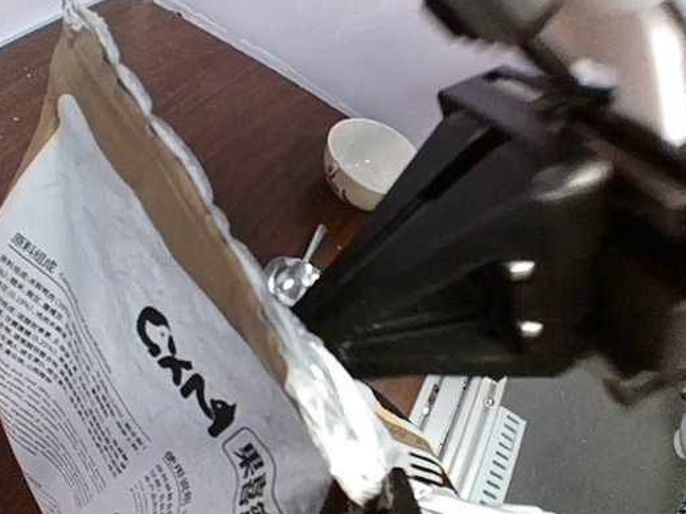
- distance camera the surface at [409, 196]
(in centimetres)
= 9.8
- Taking depth into account, what's the distance between the surface at [409, 196] and the surface at [553, 494] in centimetres?
= 44.6
- ok so the surface at [187, 439] and the surface at [553, 494], which one is further away from the camera in this shot
= surface at [553, 494]
- the surface at [612, 103] vs the surface at [155, 78], which is further away
= surface at [155, 78]
- Range to the surface at [603, 500] in centimetres?
= 40.2
- Now find how far the surface at [187, 439] is from the surface at [196, 465]. (in centimetres)
= 0.8
- depth from camera for the surface at [196, 465]
(in centimetres)
= 11.7
- What's the straight distance from the surface at [603, 500] over to the surface at [612, 103] in centimetres?
= 51.6
